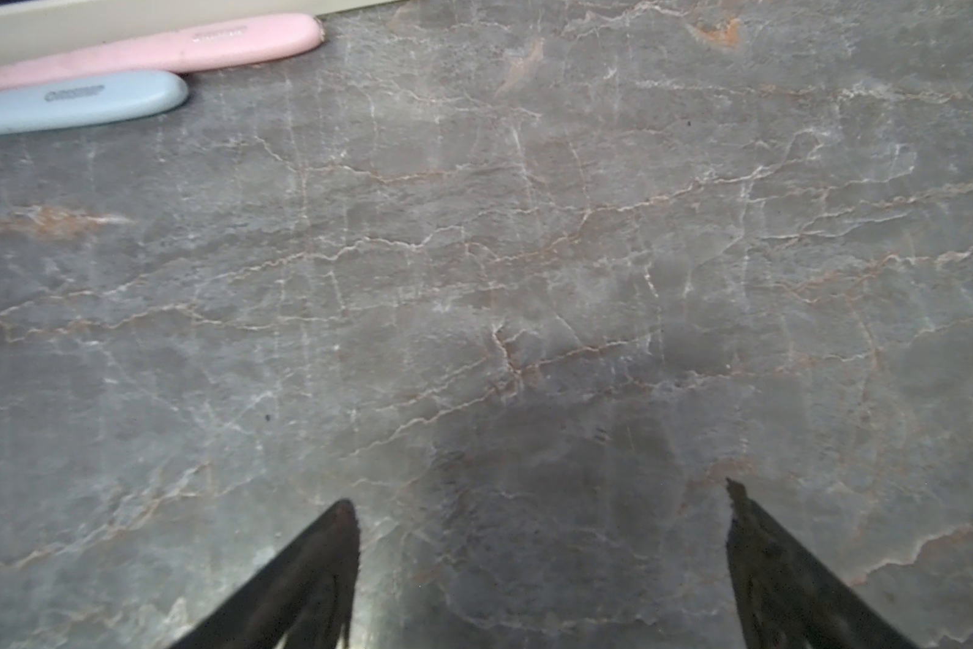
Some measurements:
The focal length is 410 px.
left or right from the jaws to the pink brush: Left
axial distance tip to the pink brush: 4 in
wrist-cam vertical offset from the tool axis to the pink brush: Up by 4 in
